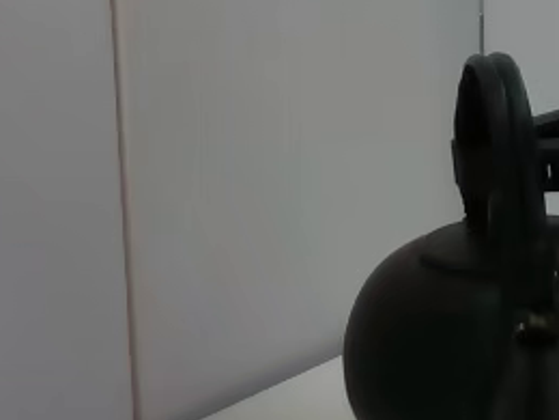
Question: More than 310 millimetres between the camera and the point at (x=59, y=218)?
Answer: yes

Question: How far into the scene is the point at (x=549, y=397), counting from the camera?
Answer: 407 millimetres

Question: What's the length of the vector from the point at (x=450, y=326) to the point at (x=59, y=218)?
Answer: 265 millimetres

Question: Which is at a greater distance from the camera, the point at (x=194, y=369) or the point at (x=450, y=326)?
Answer: the point at (x=194, y=369)

Question: Give the depth of the point at (x=538, y=270) relative to the camera.
Answer: 411 millimetres

